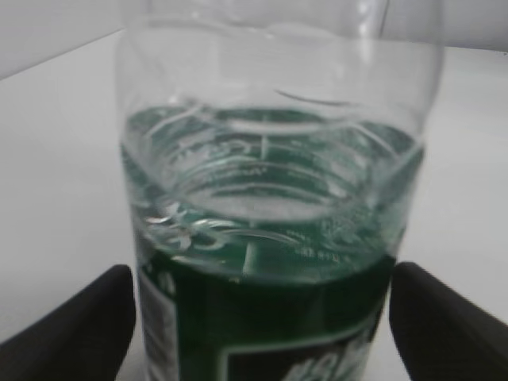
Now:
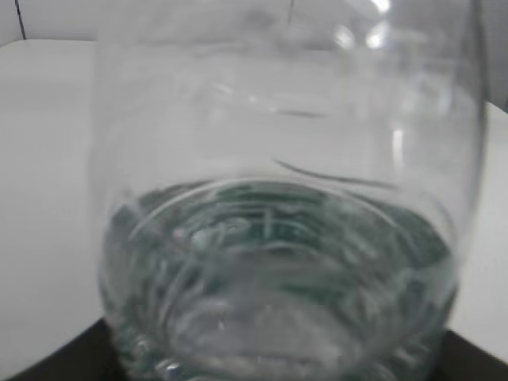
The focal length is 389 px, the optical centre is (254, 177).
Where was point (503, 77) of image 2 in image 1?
out of view
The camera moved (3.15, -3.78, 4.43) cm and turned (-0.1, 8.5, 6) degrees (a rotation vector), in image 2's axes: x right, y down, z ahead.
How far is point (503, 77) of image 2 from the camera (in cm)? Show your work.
Same point in image 1: out of view, so can't triangulate
Depth ~ 67.7 cm
